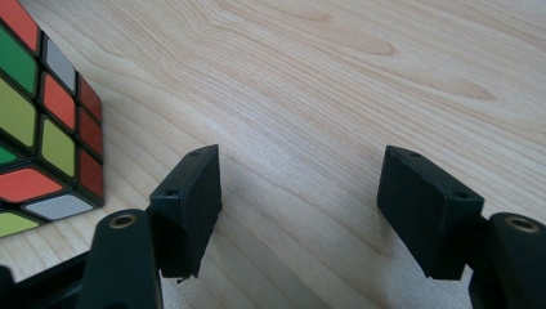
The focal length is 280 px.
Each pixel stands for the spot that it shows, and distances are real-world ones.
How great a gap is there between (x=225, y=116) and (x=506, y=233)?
103mm

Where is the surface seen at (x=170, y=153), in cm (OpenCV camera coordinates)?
(-4.2, -0.1, 11.7)

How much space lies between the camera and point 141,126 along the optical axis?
0.405 ft

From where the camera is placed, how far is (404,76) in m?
0.14

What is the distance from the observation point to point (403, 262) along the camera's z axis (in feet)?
0.31

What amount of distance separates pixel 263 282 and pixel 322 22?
0.14 meters

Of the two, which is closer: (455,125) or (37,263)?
(37,263)

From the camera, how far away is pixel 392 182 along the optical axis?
8.3 centimetres

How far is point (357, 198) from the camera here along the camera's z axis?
0.11 m

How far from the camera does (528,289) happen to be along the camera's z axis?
4.6 cm

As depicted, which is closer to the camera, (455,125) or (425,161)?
(425,161)

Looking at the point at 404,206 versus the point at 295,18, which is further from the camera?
the point at 295,18

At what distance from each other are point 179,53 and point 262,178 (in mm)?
85

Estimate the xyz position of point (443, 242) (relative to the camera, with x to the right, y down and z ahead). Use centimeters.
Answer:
(3.8, 1.9, 6.1)

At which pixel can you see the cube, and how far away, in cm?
[44,135], 7.9 cm

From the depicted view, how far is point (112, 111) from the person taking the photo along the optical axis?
0.13 metres

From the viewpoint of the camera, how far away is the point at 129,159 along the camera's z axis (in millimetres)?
115

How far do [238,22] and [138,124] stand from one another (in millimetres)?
82
